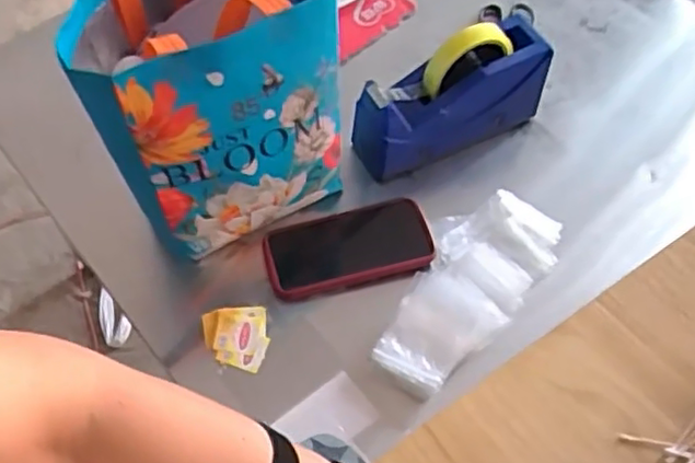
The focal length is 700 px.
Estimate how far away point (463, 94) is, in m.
0.716
